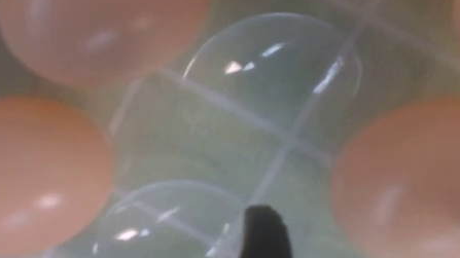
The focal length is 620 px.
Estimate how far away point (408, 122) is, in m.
0.14
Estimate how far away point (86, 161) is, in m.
0.15
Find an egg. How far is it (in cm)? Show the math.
Location: (13, 177)
Edges: (12, 98), (12, 256)
Size in the image = 256 - 98 = 158 px
Physical size ~ 3.9 cm
Distance from the camera = focal length * physical size / size in the image = 620 * 3.9 / 158 = 15.3 cm
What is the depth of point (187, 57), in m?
0.17
